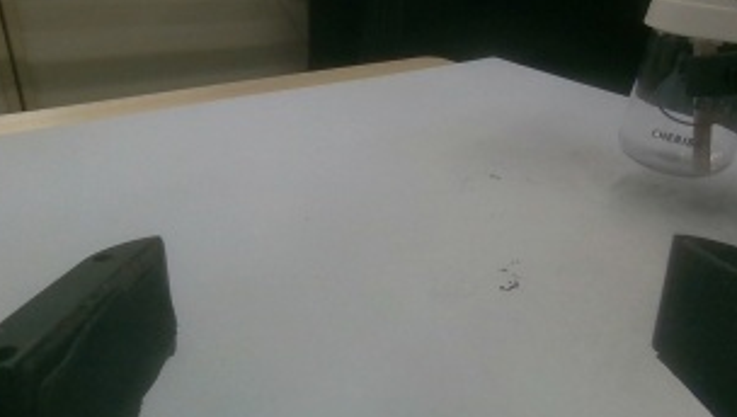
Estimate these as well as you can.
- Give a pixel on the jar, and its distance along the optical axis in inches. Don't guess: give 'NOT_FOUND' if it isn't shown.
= 663,112, 13 in
